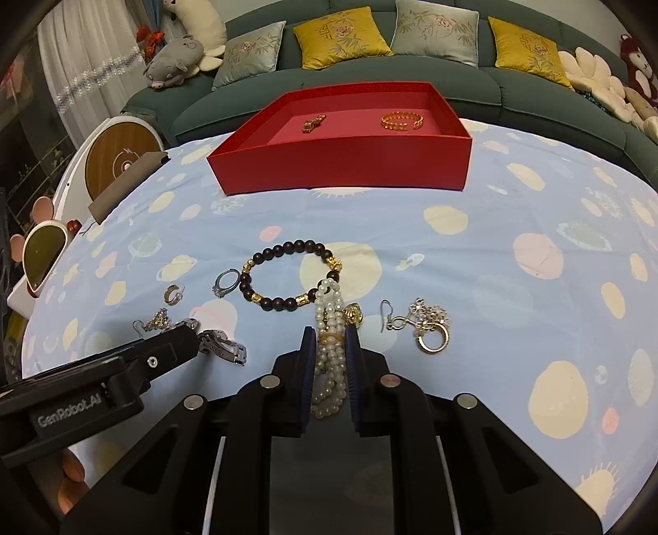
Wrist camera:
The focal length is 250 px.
| distance from the pale blue planet-print cloth at (473, 264) to the gold filigree charm at (355, 313) | 8 cm |
| lens-to-shallow red cardboard tray at (341, 173) distance | 20 cm |
| pixel (448, 154) or the gold filigree charm at (355, 313) in front | The gold filigree charm at (355, 313) |
| pixel (335, 229) or the pale blue planet-print cloth at (473, 264) farther away | Pixel (335, 229) |
| pixel (293, 78) distance from viewpoint | 78 cm |
| range the shallow red cardboard tray at (341, 173) to pixel (364, 224) | 5 cm |
| sensor-to-pixel (364, 224) distance | 18 cm |
